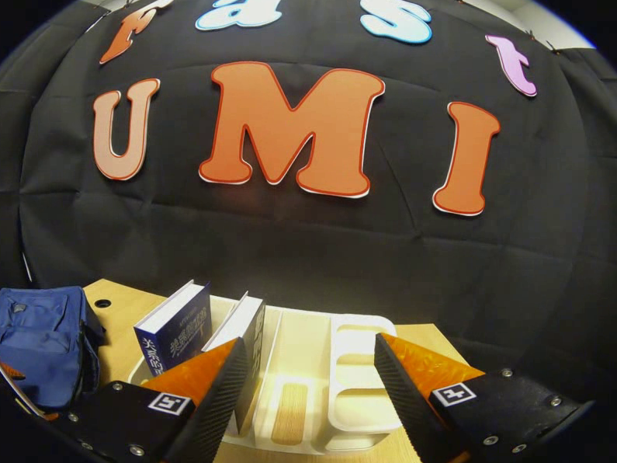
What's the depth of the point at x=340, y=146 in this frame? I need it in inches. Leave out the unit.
17.6
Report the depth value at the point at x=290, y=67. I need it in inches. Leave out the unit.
15.9
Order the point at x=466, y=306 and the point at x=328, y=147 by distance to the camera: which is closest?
point at x=328, y=147
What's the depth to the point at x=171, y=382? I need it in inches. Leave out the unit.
3.2
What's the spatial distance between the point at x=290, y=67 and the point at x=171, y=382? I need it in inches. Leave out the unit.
22.2
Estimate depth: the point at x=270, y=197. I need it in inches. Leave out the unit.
19.5
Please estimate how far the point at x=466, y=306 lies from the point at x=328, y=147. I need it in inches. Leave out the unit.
23.7
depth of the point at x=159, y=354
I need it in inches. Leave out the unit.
7.7
